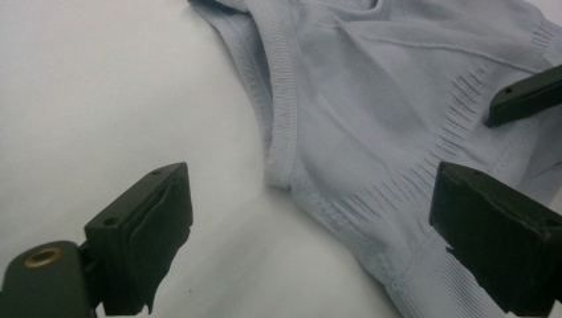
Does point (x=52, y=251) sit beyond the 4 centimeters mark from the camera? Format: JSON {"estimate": true}
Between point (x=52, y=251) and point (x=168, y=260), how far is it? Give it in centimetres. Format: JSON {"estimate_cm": 2.7}
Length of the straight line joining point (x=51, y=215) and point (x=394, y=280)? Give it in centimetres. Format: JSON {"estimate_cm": 17.5}
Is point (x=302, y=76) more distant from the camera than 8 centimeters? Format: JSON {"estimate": true}
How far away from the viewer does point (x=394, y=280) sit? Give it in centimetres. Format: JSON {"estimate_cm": 14.1}
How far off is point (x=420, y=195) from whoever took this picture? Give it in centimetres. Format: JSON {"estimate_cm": 15.9}
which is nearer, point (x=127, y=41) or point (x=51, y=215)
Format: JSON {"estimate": "point (x=51, y=215)"}
